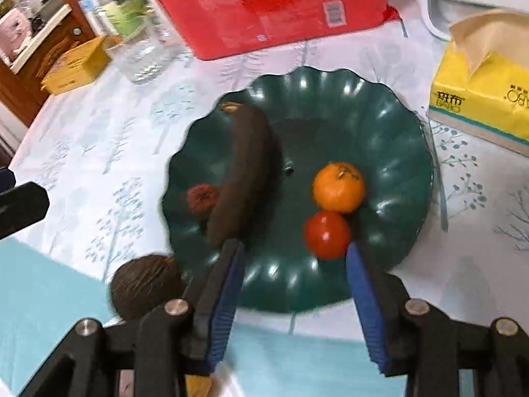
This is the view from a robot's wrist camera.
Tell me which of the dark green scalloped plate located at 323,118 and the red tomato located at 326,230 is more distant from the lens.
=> the dark green scalloped plate
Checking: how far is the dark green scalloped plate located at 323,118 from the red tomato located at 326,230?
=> about 12.8 centimetres
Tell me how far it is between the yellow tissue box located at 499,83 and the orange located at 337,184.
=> about 16.4 centimetres
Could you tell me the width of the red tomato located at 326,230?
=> about 3.5 centimetres
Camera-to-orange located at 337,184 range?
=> about 22.9 centimetres
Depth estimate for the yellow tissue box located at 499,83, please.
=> about 21.6 centimetres
